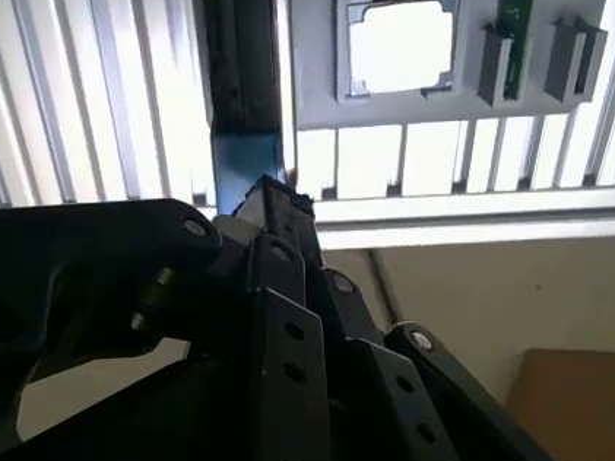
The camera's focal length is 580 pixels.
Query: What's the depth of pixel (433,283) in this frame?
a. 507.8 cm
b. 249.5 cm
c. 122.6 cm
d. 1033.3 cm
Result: c
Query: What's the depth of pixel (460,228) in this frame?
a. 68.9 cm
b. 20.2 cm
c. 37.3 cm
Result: c
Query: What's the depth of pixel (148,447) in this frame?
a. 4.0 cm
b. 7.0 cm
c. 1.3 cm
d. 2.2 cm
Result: b
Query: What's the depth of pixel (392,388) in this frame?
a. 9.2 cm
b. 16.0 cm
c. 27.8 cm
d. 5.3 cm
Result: a
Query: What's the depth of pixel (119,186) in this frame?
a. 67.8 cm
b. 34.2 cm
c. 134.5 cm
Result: b
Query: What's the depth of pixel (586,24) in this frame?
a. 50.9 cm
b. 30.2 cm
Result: b
